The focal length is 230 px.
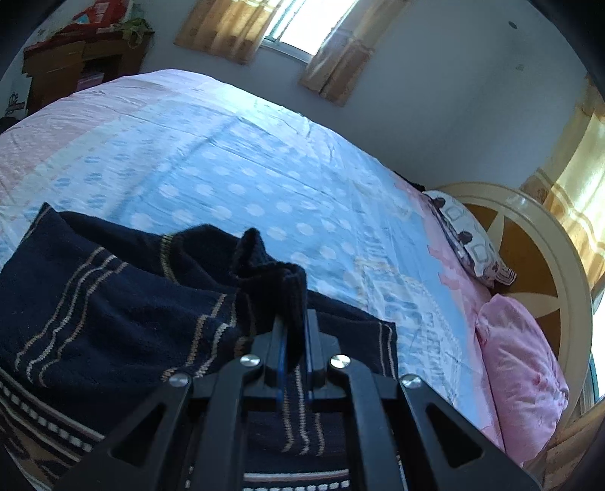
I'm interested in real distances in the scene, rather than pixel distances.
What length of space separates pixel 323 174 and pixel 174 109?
438 millimetres

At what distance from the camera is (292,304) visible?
10.4 centimetres

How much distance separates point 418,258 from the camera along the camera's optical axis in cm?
54.9

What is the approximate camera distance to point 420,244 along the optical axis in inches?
24.70

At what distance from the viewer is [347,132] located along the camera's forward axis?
5.585ft

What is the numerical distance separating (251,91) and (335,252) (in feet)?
5.828

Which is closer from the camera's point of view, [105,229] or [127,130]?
[105,229]

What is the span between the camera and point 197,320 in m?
0.167

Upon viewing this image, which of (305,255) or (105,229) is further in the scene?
(305,255)

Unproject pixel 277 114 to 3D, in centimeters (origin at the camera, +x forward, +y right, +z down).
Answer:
(78.8, -7.1, -56.5)

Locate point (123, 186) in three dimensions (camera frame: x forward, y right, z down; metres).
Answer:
(0.250, -0.243, -0.100)

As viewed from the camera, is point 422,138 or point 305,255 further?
point 422,138

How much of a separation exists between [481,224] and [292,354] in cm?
143.9

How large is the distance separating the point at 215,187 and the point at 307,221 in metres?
0.165

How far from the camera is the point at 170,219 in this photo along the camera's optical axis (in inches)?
10.33

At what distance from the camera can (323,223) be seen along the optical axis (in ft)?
1.379

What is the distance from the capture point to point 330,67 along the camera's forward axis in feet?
4.140
